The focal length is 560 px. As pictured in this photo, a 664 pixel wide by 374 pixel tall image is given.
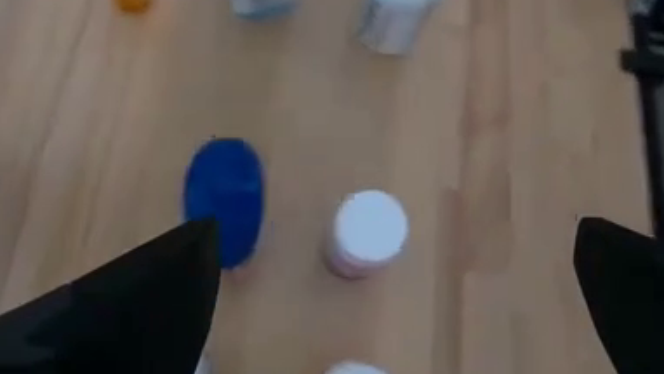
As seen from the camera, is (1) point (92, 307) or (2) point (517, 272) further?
(2) point (517, 272)

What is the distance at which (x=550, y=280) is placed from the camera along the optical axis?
0.530 m

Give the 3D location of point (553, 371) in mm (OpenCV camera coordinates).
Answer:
(199, 165, 506)

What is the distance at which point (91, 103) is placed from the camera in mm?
537

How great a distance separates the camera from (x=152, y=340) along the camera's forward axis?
7.9 centimetres

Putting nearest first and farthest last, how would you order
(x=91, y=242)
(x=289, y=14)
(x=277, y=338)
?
(x=277, y=338), (x=289, y=14), (x=91, y=242)

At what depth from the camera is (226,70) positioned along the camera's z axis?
1.303ft

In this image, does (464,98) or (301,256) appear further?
(464,98)

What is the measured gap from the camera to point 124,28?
564 mm

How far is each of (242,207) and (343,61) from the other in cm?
17.4

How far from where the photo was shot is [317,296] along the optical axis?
357 millimetres

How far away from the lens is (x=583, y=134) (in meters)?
0.581

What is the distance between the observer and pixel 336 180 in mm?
381

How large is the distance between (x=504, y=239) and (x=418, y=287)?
0.100 metres

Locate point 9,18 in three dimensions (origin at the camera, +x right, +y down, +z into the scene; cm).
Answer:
(-31.7, -16.6, 55.5)

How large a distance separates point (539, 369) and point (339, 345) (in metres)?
0.248

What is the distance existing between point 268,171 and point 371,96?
0.093m

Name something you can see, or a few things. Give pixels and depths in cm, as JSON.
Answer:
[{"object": "reddish bottle", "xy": [367, 232], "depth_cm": 29.4}, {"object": "blue bottle", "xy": [223, 193], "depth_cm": 27.9}]
